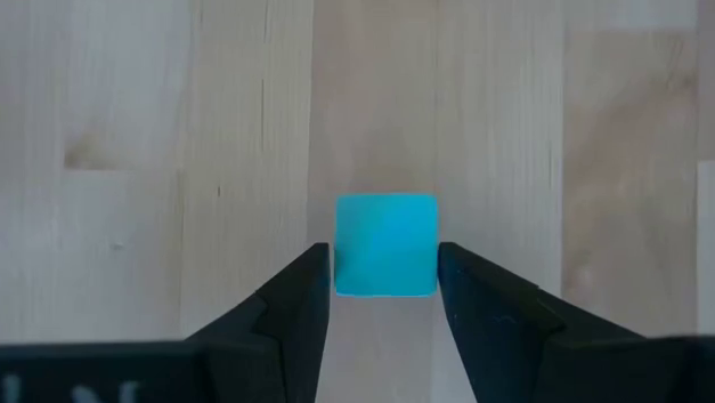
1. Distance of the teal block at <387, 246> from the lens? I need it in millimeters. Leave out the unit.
107
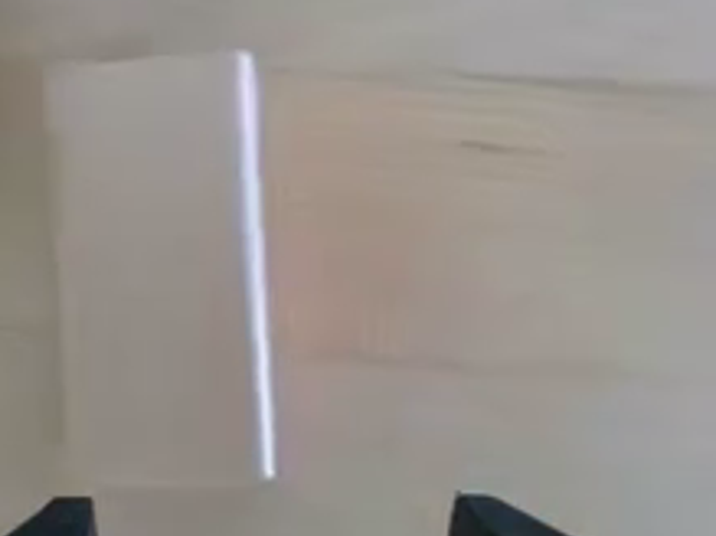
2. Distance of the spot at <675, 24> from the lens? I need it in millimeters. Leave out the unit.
184
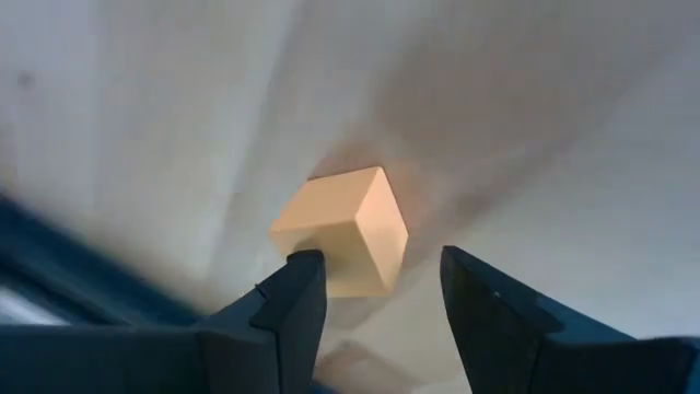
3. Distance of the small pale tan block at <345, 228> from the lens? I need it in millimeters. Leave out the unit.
91
